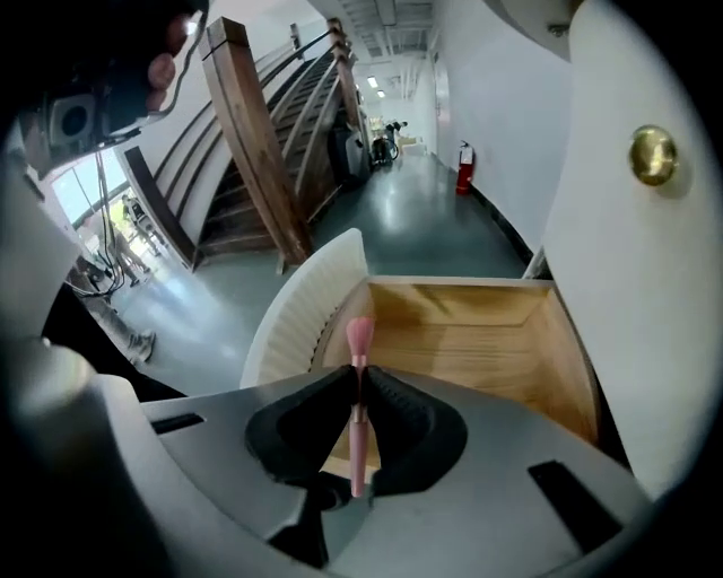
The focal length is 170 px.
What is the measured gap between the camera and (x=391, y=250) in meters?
0.955

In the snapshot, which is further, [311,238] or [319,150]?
[319,150]

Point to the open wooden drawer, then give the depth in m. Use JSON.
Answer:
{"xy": [486, 334], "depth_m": 0.243}

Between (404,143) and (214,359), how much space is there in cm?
533.0

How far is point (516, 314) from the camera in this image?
221 millimetres

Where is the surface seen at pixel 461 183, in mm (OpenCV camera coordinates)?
(927, -923, 1296)

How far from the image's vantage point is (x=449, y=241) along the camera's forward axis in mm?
936

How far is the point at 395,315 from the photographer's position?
27.6cm

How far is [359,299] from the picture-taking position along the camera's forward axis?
237 mm

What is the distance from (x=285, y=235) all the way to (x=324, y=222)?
55.8 centimetres

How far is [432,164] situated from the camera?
2390mm

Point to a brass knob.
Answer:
(654, 155)

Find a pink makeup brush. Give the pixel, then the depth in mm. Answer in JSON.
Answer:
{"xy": [358, 339], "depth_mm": 110}

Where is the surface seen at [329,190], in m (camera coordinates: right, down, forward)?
(-0.290, -0.877, 1.462)

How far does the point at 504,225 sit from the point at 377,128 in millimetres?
4107

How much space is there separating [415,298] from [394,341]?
0.083 m

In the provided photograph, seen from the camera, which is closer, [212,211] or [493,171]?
[493,171]

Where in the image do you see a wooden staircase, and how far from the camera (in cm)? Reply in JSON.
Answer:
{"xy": [264, 147], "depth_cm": 53.0}

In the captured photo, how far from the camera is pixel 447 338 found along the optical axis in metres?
0.255

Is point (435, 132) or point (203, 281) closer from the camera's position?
point (203, 281)

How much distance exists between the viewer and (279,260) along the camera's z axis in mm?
969
